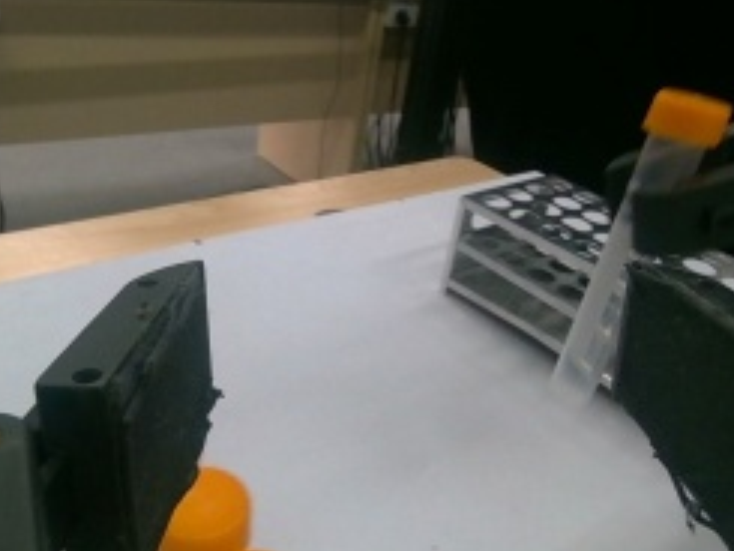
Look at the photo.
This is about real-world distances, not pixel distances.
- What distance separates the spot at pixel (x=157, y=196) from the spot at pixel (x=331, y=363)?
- 73.3 inches
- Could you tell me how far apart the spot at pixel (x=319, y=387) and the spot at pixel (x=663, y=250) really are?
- 8.0 inches
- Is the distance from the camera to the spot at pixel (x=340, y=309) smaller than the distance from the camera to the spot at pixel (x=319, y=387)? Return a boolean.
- false
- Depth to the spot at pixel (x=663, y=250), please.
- 8.0 inches
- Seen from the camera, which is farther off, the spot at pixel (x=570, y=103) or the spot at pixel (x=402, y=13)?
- the spot at pixel (x=402, y=13)
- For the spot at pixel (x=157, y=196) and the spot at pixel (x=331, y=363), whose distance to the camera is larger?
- the spot at pixel (x=157, y=196)
